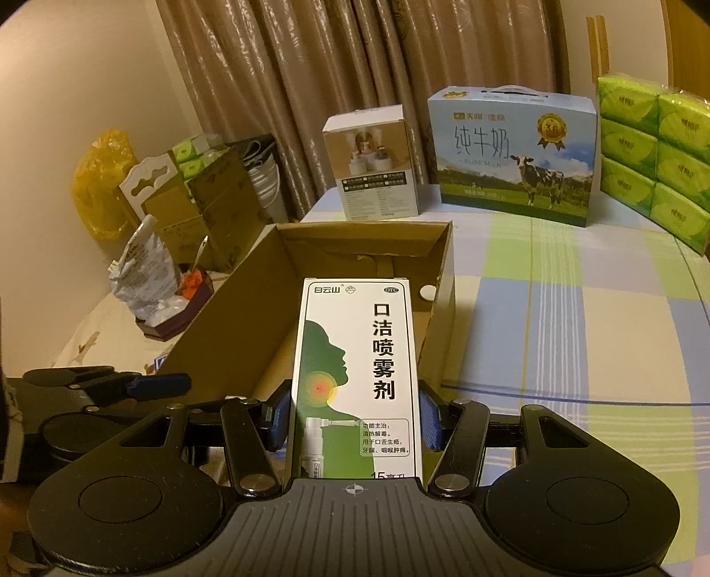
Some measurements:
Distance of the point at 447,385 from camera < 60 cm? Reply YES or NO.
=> YES
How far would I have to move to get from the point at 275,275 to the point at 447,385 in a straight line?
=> 23.9 cm
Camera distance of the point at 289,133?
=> 141.1 cm
